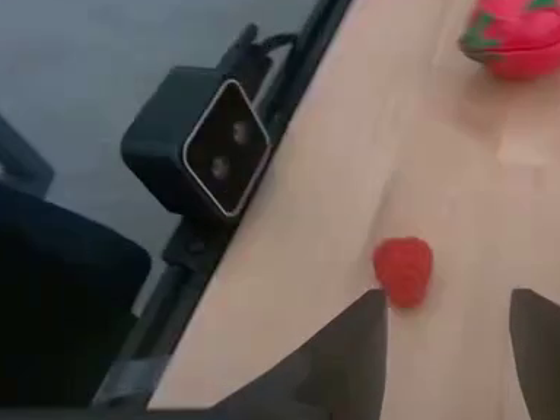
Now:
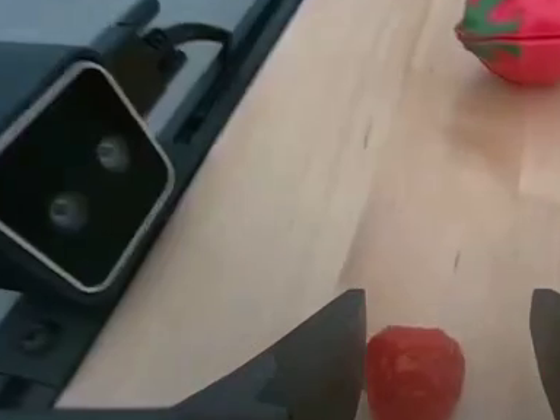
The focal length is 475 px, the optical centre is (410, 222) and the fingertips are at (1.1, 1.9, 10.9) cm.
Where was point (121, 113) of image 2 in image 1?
[244, 107]
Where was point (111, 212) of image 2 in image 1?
[238, 168]
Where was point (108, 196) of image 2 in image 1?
[237, 158]
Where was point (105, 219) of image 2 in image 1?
[235, 173]
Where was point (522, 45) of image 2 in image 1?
[505, 55]
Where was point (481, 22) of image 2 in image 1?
[476, 38]
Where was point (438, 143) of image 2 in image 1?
[445, 123]
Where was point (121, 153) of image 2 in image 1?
[242, 132]
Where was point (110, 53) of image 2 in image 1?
[234, 67]
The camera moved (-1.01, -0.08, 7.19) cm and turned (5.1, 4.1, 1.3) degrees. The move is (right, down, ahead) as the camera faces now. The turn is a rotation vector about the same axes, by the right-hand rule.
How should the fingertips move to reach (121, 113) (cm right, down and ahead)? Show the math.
Same point in image 1: (244, 107)
Lens distortion: small
With the camera's turn undone = (244, 107) rotated by (-5.1, -4.1, -1.3) degrees = (206, 153)
Disparity in x = 206 - 121 = 85 px
Pixels from centre = 206 - 410 = -204 px
Depth = (focal length * move right - pixels from centre * move ahead) / disparity = (475 * (-1.01) - (-204) * 7.19) / 85 = (-479.75 - (-1466.76)) / 85 = 987.01 / 85 = 11.6 cm
Right of the camera = (x - centre x) * depth / focal length = (121 - 410) * 11.6 / 475 = -7.1 cm
Down from the camera = (y - centre y) * depth / focal length = (113 - 222) * 11.6 / 475 = -2.7 cm
From the fingertips = (right, down, depth) - fingertips = (-7.1, -2.7, 11.6) - (1.1, 1.9, 10.9) = (-8.2, -4.6, 0.7) cm
Would the fingertips close on that exact spot? no
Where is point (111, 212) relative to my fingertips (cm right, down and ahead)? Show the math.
Same point in image 1: (238, 168)
Lens distortion: small
With the camera's turn undone = (238, 168) rotated by (-5.1, -4.1, -1.3) degrees = (199, 214)
Disparity in x = 199 - 111 = 88 px
Pixels from centre = 199 - 410 = -211 px
Depth = (focal length * move right - pixels from centre * move ahead) / disparity = (475 * (-1.01) - (-211) * 7.19) / 88 = (-479.75 - (-1517.09)) / 88 = 1037.34 / 88 = 11.8 cm
Right of the camera = (x - centre x) * depth / focal length = (111 - 410) * 11.8 / 475 = -7.4 cm
Down from the camera = (y - centre y) * depth / focal length = (212 - 222) * 11.8 / 475 = -0.2 cm
From the fingertips = (right, down, depth) - fingertips = (-7.4, -0.2, 11.8) - (1.1, 1.9, 10.9) = (-8.5, -2.1, 0.9) cm
Would the fingertips close on that exact spot? no
